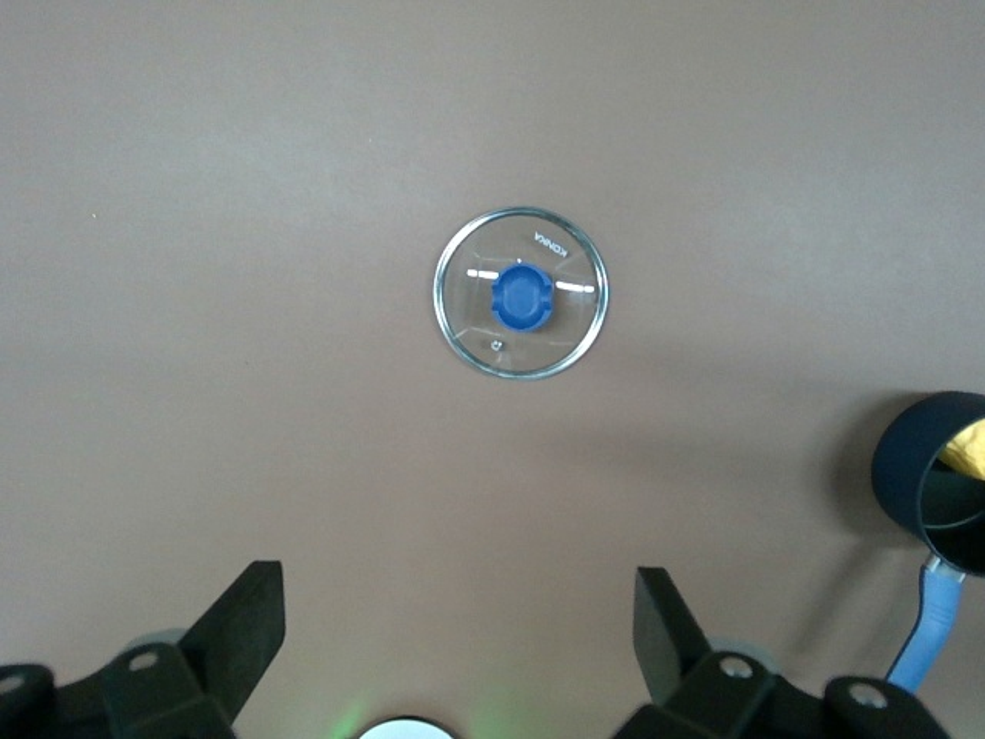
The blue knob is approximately 0.054 metres in width.
